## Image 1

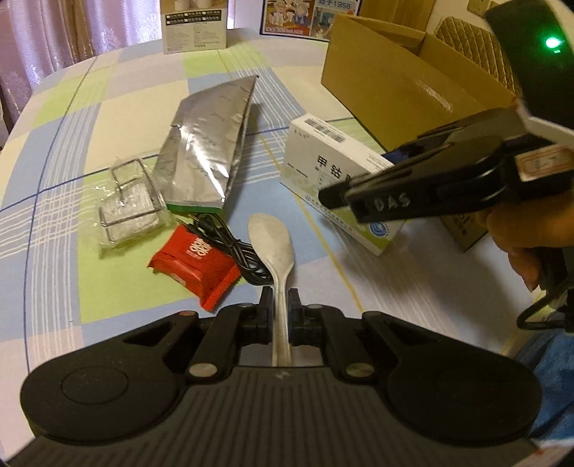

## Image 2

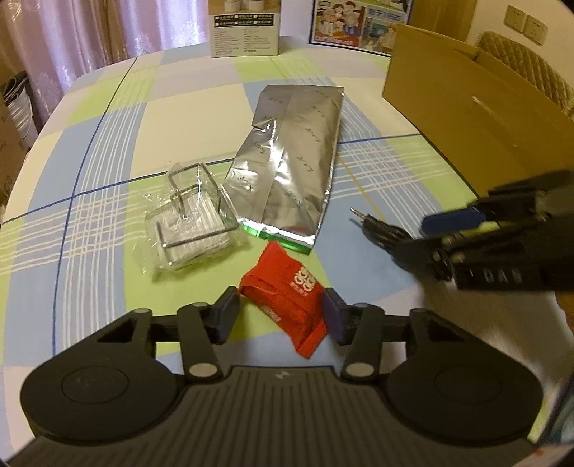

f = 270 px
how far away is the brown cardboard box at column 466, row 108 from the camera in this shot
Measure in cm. 22.1
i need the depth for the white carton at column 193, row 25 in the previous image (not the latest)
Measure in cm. 38.0
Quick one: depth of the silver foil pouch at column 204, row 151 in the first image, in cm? 22.3
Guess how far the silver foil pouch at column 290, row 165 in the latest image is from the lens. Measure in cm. 20.2
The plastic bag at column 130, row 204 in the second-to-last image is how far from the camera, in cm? 19.6
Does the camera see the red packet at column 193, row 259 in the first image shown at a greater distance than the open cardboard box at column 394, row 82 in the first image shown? No
